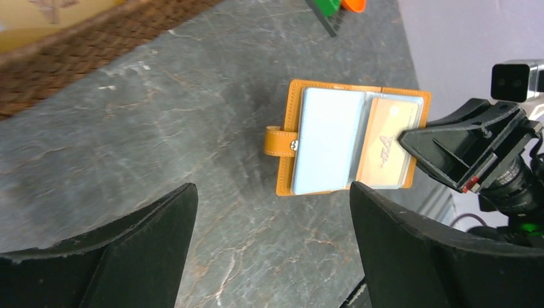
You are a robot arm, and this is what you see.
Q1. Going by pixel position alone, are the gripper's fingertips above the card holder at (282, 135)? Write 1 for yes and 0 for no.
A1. 0

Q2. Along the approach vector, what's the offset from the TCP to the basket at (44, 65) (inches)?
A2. 1.2

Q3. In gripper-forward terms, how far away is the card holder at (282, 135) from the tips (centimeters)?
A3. 7.4

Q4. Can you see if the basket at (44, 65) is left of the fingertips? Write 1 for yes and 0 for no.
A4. 1

